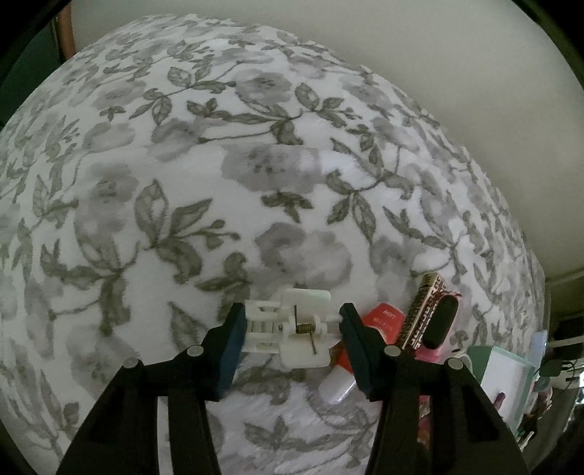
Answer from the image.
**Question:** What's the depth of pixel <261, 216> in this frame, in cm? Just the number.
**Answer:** 15.1

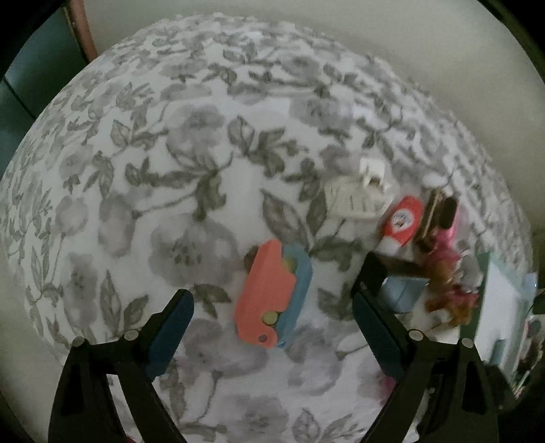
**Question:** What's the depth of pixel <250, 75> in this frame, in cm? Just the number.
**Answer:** 21.0

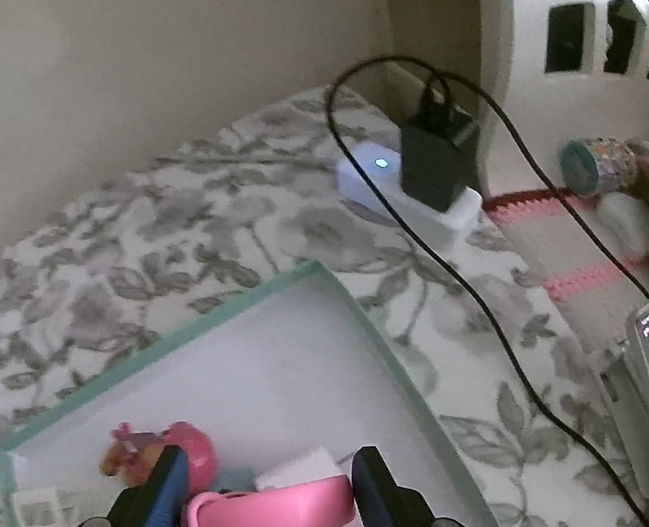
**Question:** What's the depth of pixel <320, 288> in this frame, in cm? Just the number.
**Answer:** 26.6

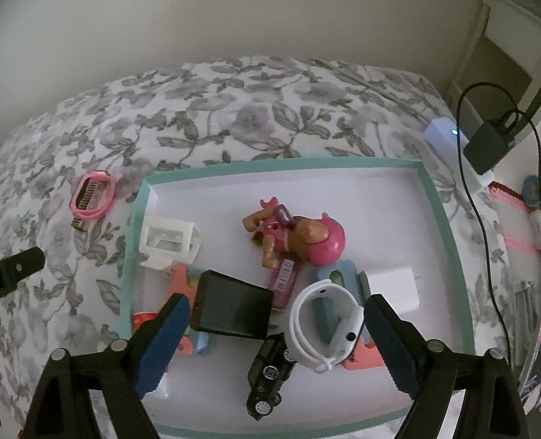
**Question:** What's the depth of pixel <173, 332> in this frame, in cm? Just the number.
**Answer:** 8.5

